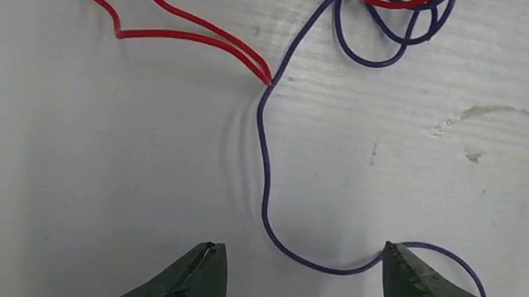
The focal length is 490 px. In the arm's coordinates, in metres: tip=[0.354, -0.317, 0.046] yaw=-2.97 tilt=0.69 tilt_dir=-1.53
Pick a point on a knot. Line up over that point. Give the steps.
Knot: at (396, 12)
Where the gripper would land: (298, 227)
Error right in the picture ≈ 0.032 m
Error up in the picture ≈ 0.075 m
Picture right, in the arm's axes = (cos(yaw), sin(yaw)) = (cos(-2.97), sin(-2.97)) = (-0.985, -0.171)
Picture up, in the arm's axes = (-sin(yaw), cos(yaw)) = (0.171, -0.985)
Move = error right × picture right + error up × picture up = 0.032 × (-0.985, -0.171) + 0.075 × (0.171, -0.985) = (-0.019, -0.079) m
Goal = tip + move = (0.354, -0.317) + (-0.019, -0.079) = (0.335, -0.396) m
Distance to move = √((-0.019)² + (-0.079)²) = 0.081 m
Lined up before moving (within 0.02 m)? 0.081 ≥ 0.02, so no
